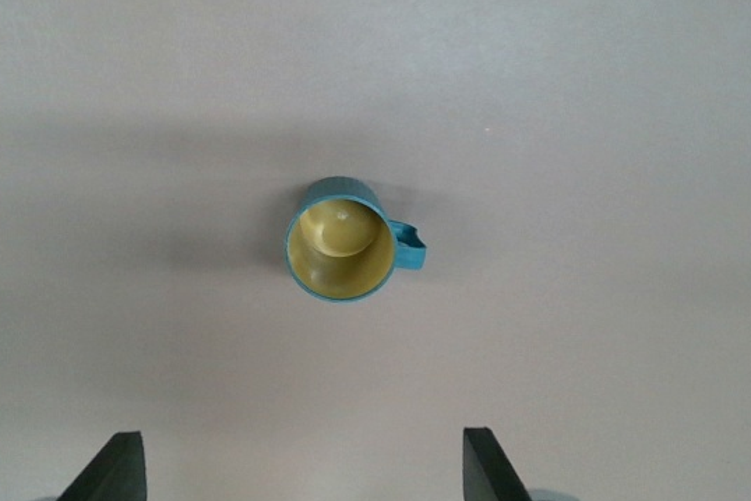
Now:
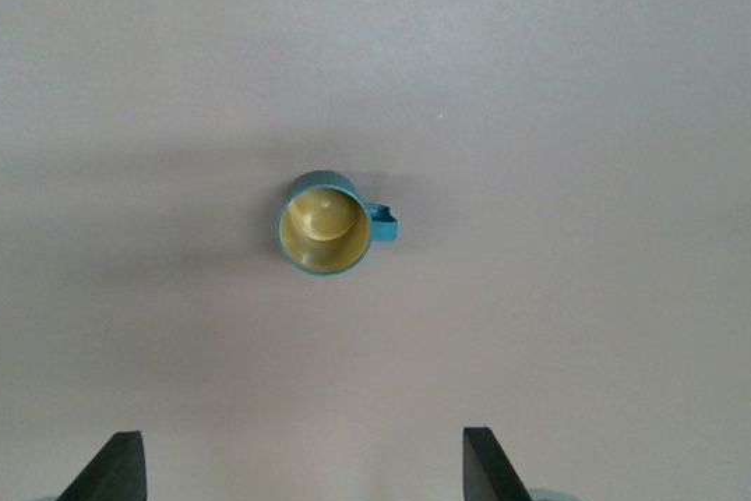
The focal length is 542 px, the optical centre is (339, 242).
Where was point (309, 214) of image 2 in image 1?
[322, 224]
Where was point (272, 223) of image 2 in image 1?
[281, 233]
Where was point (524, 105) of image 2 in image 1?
[584, 128]
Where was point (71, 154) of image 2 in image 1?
[59, 125]
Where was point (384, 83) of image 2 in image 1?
[428, 84]
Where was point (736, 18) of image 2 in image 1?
out of view
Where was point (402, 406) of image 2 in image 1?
[402, 452]
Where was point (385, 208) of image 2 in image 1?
[412, 229]
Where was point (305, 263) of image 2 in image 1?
[312, 282]
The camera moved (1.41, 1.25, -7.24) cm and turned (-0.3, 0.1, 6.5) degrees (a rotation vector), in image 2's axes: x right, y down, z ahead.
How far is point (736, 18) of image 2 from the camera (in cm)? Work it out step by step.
Match in image 1: out of view, so can't triangulate
Depth by eye ≈ 50.9 cm
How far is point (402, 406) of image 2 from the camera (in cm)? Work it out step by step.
Match in image 1: (402, 452)
Lens distortion: small
Corrected for the turn = (402, 452) rotated by (0.3, -0.1, -6.5) degrees = (424, 440)
Shift in y = 440 − 406 = 34 px
Pixels from centre = 440 − 242 = 198 px
Depth = (focal length × move down − pixels from centre × move ahead) / shift = (542 × 1.25 − 198 × (-7.24)) / 34 = (677.5 − (-1433.52)) / 34 = 2111.02 / 34 = 62.1 cm
